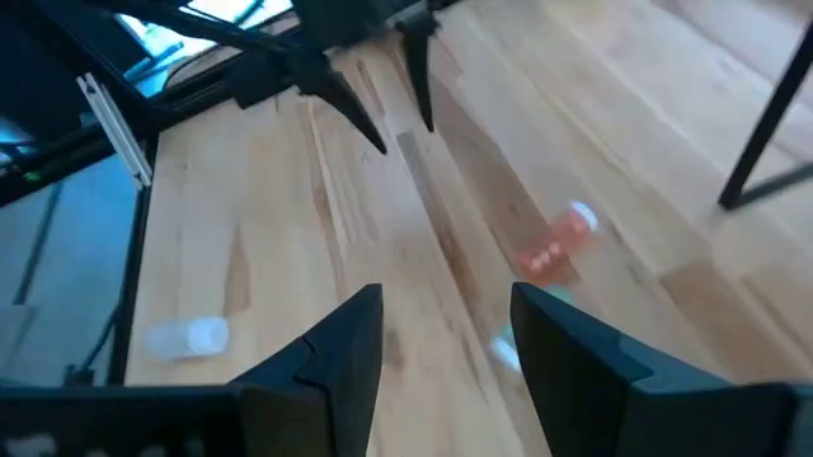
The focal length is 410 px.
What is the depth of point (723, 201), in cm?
29.8
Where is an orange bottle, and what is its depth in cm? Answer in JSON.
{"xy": [574, 226], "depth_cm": 32.3}
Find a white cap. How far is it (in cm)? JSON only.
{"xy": [207, 335], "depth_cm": 34.5}
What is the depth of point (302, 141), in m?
0.485
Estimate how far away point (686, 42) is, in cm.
39.5
